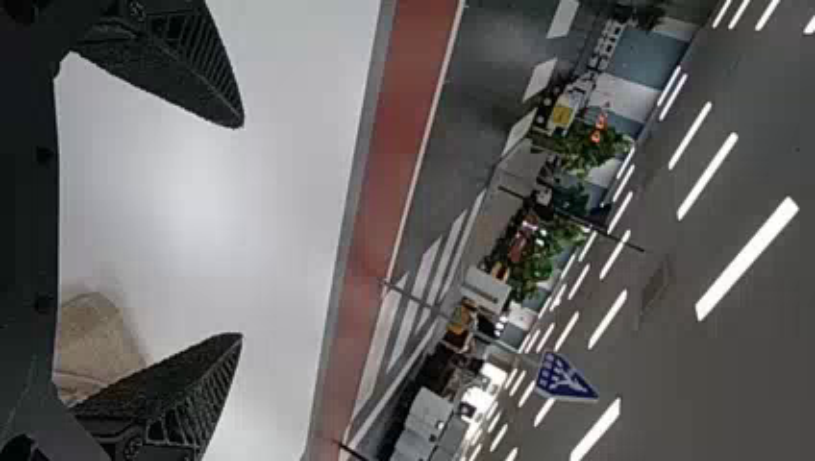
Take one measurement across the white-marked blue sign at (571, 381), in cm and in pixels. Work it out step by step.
Actual span ≈ 43.5 cm
Endpoints: (539, 371), (592, 388)
Span in pixels = √((592 − 539)² + (388 − 371)²) = 56 px
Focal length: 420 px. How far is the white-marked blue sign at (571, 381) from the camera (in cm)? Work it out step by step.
Depth = focal length × actual span ÷ span in pixels = 420 × 43.5 ÷ 56 = 326.2 cm
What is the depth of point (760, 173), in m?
4.123
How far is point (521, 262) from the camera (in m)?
10.663
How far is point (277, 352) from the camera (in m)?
0.623
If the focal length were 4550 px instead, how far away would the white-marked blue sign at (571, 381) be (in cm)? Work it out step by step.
Depth = focal length × actual span ÷ span in pixels = 4550 × 43.5 ÷ 56 = 3534.4 cm
